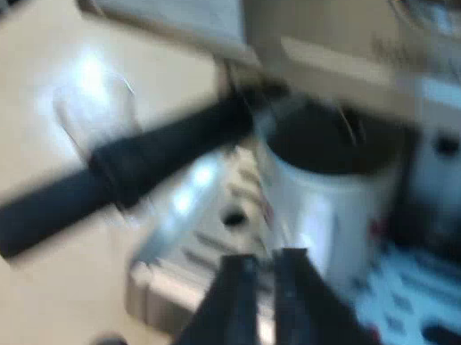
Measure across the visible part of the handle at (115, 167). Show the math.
Physical size ≈ 2.6 cm
Edge pixels: (106, 145), (132, 204)
Size in the image = √((132 - 106)² + (204 - 145)²) = 64 px
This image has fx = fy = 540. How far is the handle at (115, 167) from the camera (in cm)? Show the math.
Depth = focal length · physical size / size in the image = 540 · 2.6 / 64 = 21.9 cm
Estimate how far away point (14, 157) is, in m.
0.49
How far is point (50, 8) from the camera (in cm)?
66.1
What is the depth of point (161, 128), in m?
0.23
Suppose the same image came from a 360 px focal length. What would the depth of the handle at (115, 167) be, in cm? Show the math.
Depth = focal length · physical size / size in the image = 360 · 2.6 / 64 = 14.6 cm
